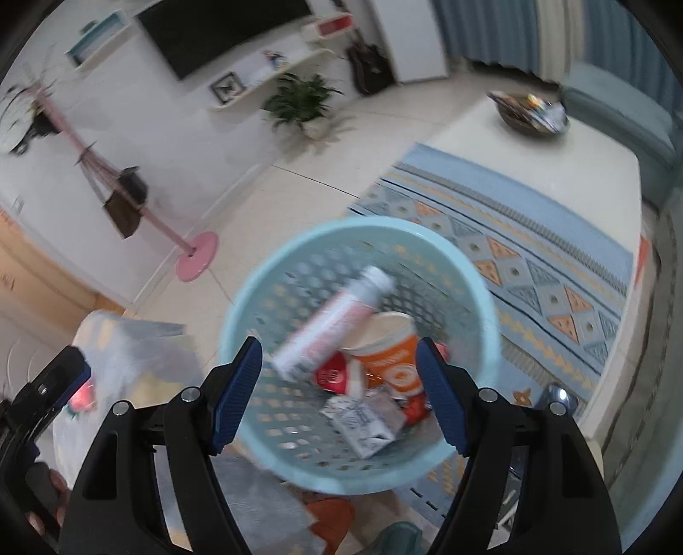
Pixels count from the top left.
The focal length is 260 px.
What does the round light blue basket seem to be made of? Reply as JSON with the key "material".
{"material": "plastic"}
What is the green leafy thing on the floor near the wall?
It is a potted plant.
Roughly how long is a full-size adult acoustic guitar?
A full-size acoustic guitar is about one metre long.
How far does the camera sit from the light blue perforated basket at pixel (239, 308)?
Maybe 27.7 cm.
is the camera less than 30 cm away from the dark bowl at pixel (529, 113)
No
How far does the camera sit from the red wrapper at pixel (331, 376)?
That's 36.0 cm.
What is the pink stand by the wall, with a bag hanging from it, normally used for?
It is normally used for hanging up things like bags, hats and coats.
